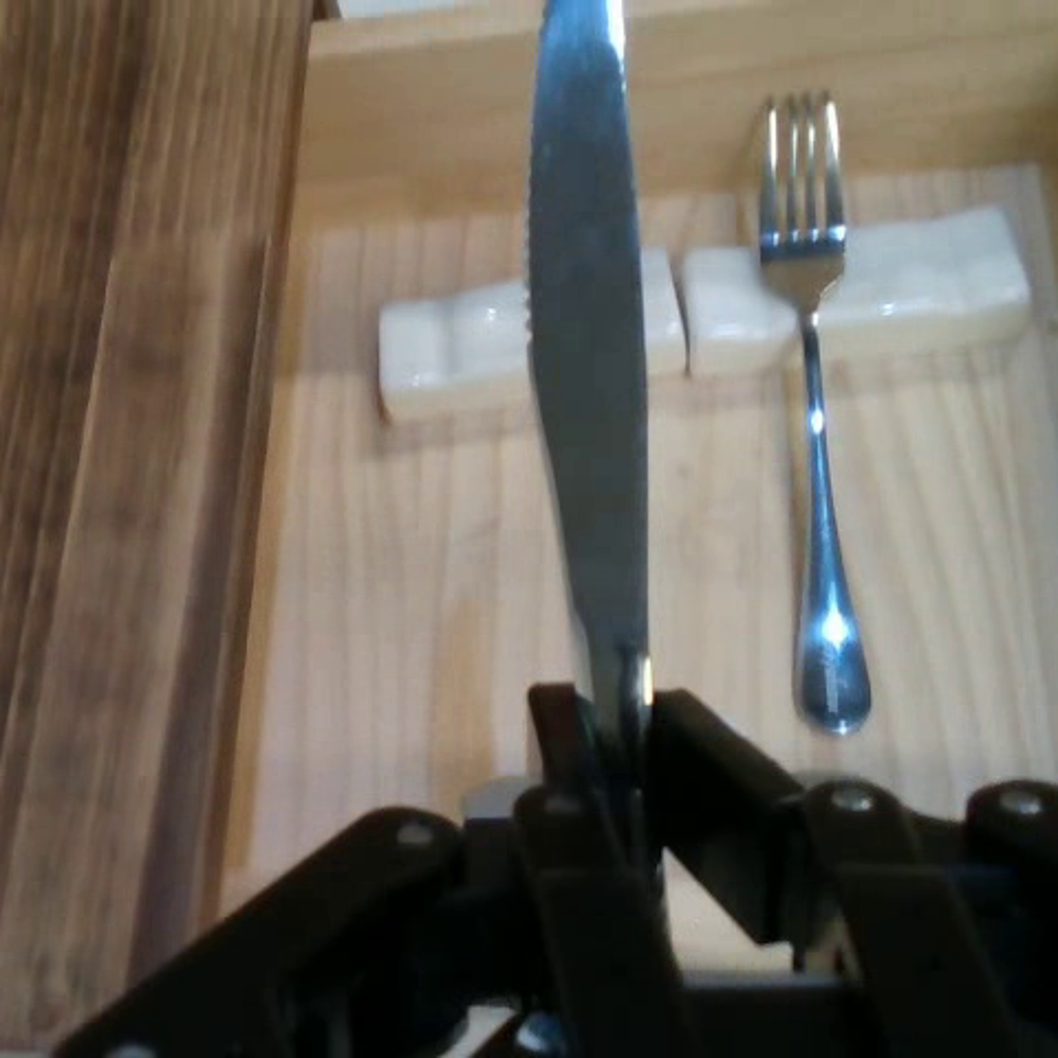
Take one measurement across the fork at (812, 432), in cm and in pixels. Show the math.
Physical size ≈ 20.5 cm
Edges: (795, 98), (828, 730)
Size in pixels = sqrt((828 - 795)^2 + (730 - 98)^2) = 633 px
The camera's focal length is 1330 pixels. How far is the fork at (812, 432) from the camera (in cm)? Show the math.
Distance from the camera = focal length * physical size / size in pixels = 1330 * 20.5 / 633 = 43.1 cm
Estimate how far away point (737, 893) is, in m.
0.150
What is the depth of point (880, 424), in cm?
43.3
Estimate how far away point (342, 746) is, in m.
0.430
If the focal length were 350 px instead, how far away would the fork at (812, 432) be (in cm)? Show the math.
Distance from the camera = focal length * physical size / size in pixels = 350 * 20.5 / 633 = 11.3 cm
